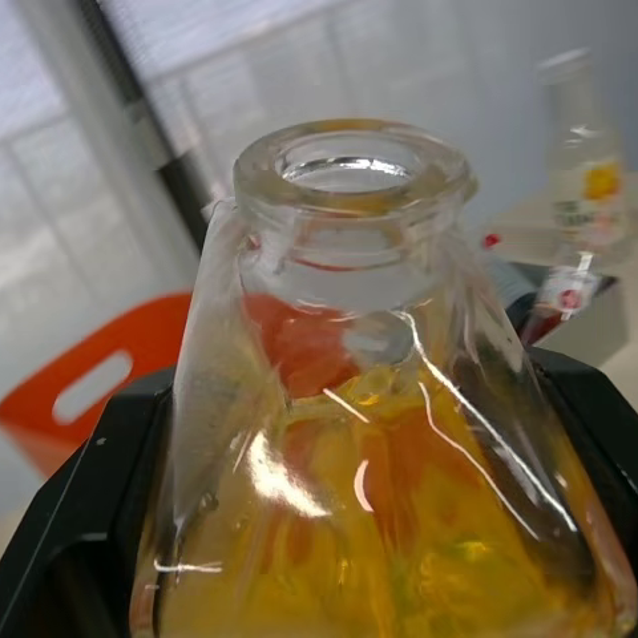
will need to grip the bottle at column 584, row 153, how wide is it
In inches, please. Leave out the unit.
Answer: 2.4
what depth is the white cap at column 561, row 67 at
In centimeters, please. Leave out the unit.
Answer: 44.9
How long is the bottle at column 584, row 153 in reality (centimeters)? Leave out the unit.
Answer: 17.5
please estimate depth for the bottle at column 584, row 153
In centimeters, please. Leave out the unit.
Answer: 45.8
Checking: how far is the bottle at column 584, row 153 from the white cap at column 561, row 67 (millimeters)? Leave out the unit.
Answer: 77
